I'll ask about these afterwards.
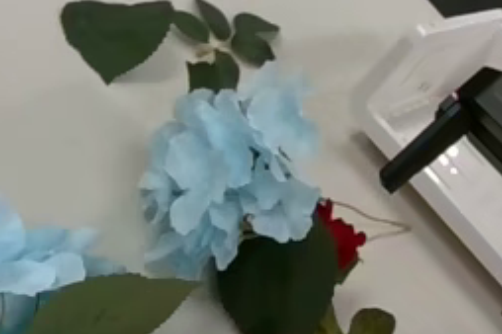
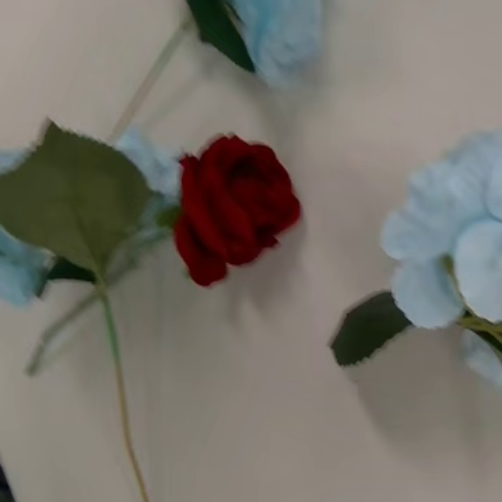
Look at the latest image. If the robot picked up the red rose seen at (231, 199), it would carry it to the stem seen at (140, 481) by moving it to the left in the frame.
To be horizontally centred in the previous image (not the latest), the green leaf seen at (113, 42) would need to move right.
